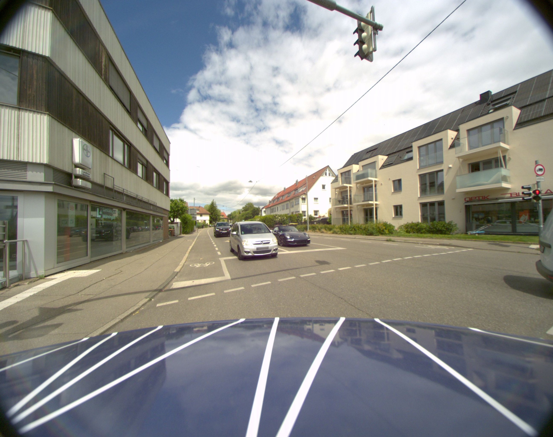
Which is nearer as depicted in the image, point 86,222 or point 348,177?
point 86,222

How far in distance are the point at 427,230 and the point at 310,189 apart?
27169 millimetres

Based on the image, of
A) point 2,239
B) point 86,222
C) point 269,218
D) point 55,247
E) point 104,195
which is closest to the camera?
point 2,239

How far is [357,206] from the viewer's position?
83.3 feet

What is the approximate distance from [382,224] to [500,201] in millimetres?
7542

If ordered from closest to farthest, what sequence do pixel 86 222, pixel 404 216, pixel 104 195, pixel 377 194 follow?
pixel 86 222, pixel 104 195, pixel 404 216, pixel 377 194

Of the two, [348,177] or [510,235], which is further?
[348,177]

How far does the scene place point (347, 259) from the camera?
7.94 metres

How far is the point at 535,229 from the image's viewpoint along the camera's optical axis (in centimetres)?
354

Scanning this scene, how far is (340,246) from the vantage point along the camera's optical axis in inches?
480

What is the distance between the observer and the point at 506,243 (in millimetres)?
3939

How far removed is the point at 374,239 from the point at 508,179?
967 cm

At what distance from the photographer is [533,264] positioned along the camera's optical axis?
3.49 metres

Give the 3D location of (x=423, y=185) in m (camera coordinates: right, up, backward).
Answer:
(14.86, 3.57, -19.74)

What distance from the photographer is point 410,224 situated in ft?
59.1

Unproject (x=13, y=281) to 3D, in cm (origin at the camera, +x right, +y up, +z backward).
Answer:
(-675, -155, -498)

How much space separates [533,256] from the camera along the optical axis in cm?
350

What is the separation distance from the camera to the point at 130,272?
6636 millimetres

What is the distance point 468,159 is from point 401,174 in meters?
5.33

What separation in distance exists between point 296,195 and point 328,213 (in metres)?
9.08

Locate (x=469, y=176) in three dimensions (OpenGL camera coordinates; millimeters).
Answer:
(14276, 3274, -14434)

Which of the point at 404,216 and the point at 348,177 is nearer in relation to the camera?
the point at 404,216

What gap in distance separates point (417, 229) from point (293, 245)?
12484 millimetres
